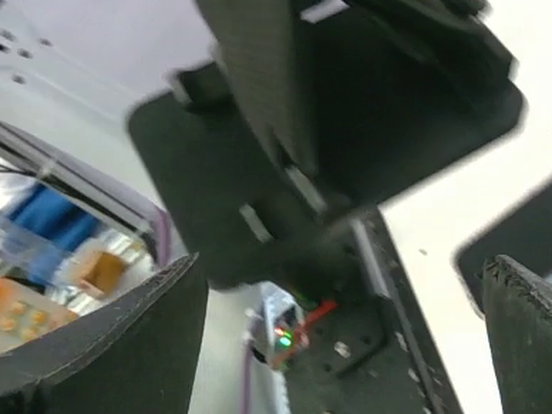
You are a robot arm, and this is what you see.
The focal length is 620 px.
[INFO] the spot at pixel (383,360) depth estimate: 45.5 cm
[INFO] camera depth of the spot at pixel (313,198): 16.7 cm
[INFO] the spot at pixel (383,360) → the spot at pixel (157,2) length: 47.1 cm
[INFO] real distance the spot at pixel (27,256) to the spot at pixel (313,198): 96.8 cm
